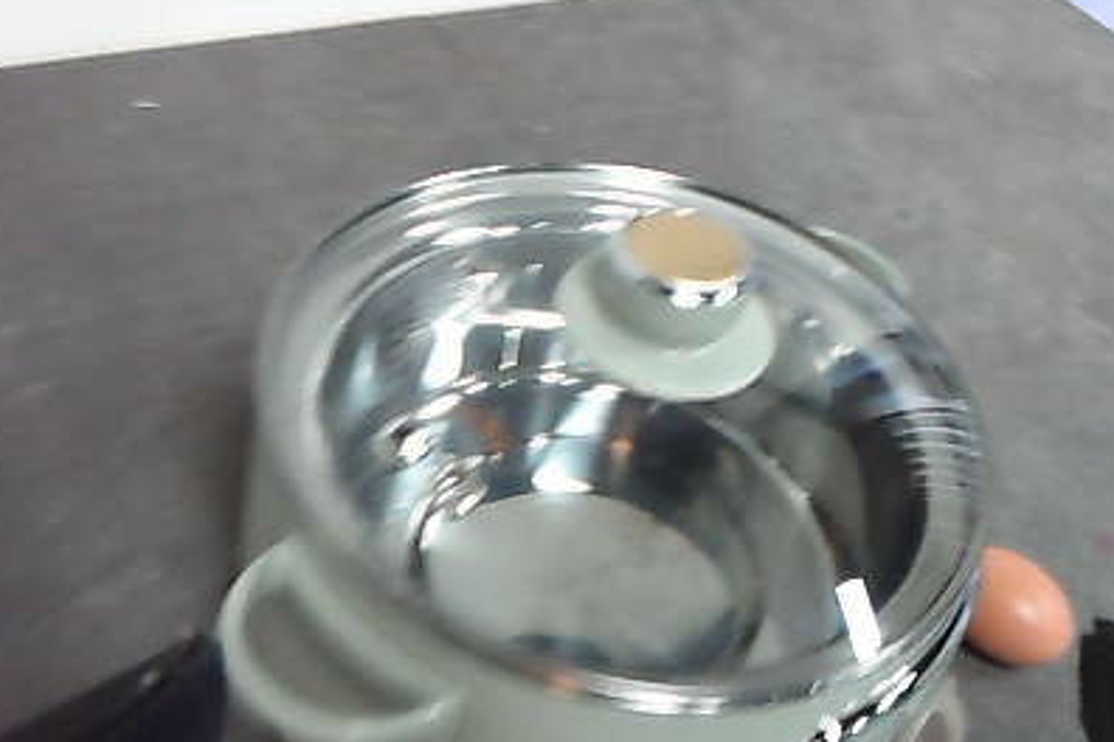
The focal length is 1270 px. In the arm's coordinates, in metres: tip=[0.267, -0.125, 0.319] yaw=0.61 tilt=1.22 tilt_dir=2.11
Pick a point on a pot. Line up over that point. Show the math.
Pot: at (597, 608)
Where the gripper would land: below the image
Error right in the image ≈ 0.030 m
Error up in the image ≈ 0.235 m
Image right, in the arm's axes = (cos(yaw), sin(yaw)) = (cos(0.61), sin(0.61)) = (0.820, 0.573)
Image up, in the arm's axes = (-sin(yaw), cos(yaw)) = (-0.573, 0.820)
Move = error right * image right + error up * image up = 0.030 * (0.820, 0.573) + 0.235 * (-0.573, 0.820) = (-0.110, 0.210) m
New position = tip + move = (0.267, -0.125) + (-0.110, 0.210) = (0.157, 0.085) m
Distance to move = sqrt((-0.110)^2 + 0.210^2) = 0.237 m
Lined up before the move (within 0.02 m)? 0.237 >= 0.02, so no
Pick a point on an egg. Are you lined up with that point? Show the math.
Egg: at (1022, 622)
Where the gripper would land: below the image
Error right in the image ≈ 0.207 m
Error up in the image ≈ 0.257 m
Image right, in the arm's axes = (cos(yaw), sin(yaw)) = (cos(0.61), sin(0.61)) = (0.820, 0.573)
Image up, in the arm's axes = (-sin(yaw), cos(yaw)) = (-0.573, 0.820)
Move = error right * image right + error up * image up = 0.207 * (0.820, 0.573) + 0.257 * (-0.573, 0.820) = (0.022, 0.329) m
New position = tip + move = (0.267, -0.125) + (0.022, 0.329) = (0.289, 0.204) m
Distance to move = sqrt(0.022^2 + 0.329^2) = 0.330 m
Lined up (within 0.02 m)? 0.330 >= 0.02, so no
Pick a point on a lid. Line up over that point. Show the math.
Lid: at (637, 431)
Where the gripper would land: below the image
Error right in the image ≈ 0.040 m
Error up in the image ≈ 0.308 m
Image right, in the arm's axes = (cos(yaw), sin(yaw)) = (cos(0.61), sin(0.61)) = (0.820, 0.573)
Image up, in the arm's axes = (-sin(yaw), cos(yaw)) = (-0.573, 0.820)
Move = error right * image right + error up * image up = 0.040 * (0.820, 0.573) + 0.308 * (-0.573, 0.820) = (-0.144, 0.275) m
New position = tip + move = (0.267, -0.125) + (-0.144, 0.275) = (0.123, 0.150) m
Distance to move = sqrt((-0.144)^2 + 0.275^2) = 0.310 m
Lined up before the move (within 0.02 m)? 0.310 >= 0.02, so no
